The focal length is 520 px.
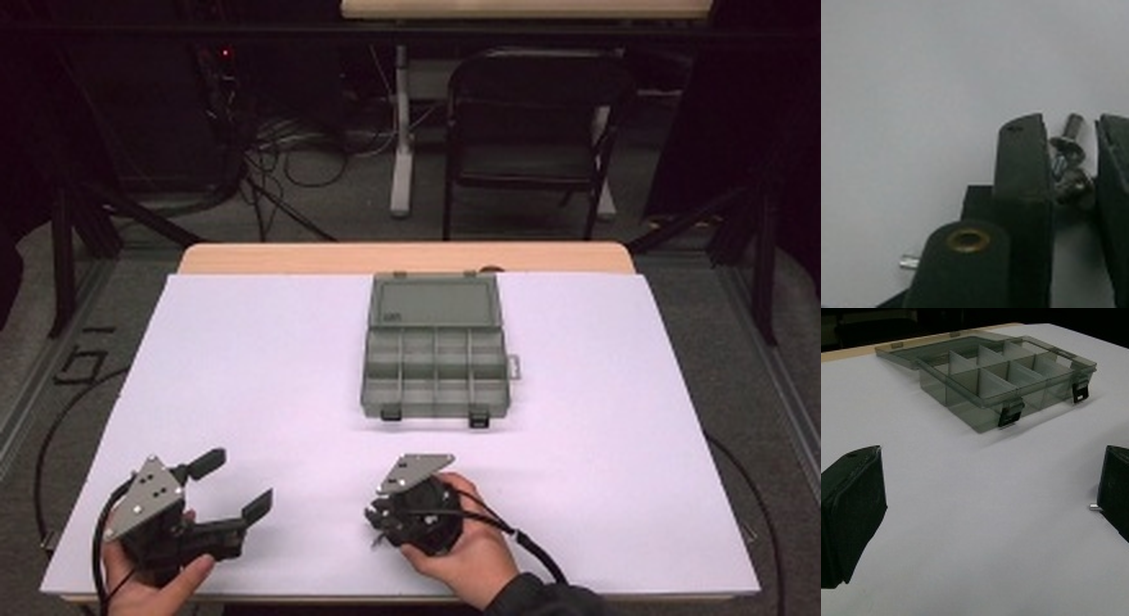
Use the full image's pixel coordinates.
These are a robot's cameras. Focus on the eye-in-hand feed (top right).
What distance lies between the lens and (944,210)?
11.8 cm

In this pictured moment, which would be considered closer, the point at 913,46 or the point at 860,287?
the point at 860,287

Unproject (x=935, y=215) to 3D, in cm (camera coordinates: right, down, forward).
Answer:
(-0.8, 1.3, 11.8)

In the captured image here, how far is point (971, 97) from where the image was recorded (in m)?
0.129

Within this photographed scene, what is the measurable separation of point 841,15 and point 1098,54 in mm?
72

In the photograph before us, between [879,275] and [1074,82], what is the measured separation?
2.46 inches

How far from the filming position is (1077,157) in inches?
4.00

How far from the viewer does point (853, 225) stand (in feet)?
0.397

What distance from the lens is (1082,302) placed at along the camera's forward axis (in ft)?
0.344

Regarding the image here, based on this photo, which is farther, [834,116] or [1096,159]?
[834,116]

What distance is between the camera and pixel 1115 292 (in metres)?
0.081

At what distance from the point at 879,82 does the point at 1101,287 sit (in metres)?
0.074

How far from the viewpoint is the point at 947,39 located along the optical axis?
138mm

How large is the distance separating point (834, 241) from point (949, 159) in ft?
0.102

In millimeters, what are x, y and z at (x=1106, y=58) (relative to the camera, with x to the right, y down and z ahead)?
(33, -24, 126)

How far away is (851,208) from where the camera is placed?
12.3 cm
